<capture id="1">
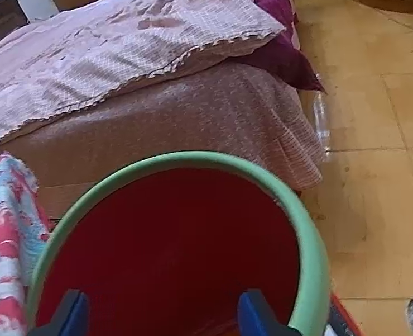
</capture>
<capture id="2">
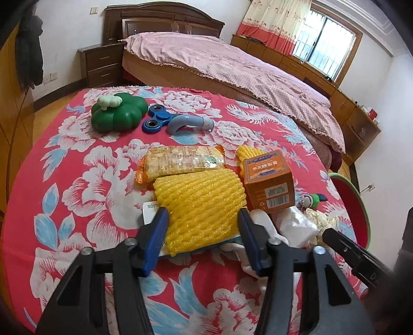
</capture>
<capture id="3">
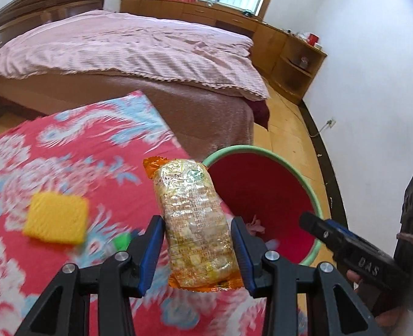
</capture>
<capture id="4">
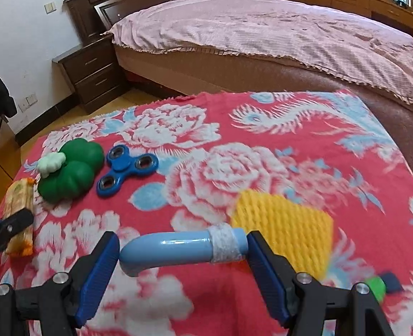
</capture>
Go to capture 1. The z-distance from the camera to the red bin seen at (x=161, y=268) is 35.3 cm.
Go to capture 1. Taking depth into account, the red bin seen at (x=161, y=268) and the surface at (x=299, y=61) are 46.8 cm apart.
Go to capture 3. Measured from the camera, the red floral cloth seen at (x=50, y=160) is 19.9 cm away.
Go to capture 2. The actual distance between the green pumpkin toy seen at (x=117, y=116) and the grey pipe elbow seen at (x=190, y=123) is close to 10.6 cm.
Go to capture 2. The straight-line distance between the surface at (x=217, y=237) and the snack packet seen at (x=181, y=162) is 8.6 cm.
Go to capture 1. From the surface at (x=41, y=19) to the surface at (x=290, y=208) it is 345.9 cm.
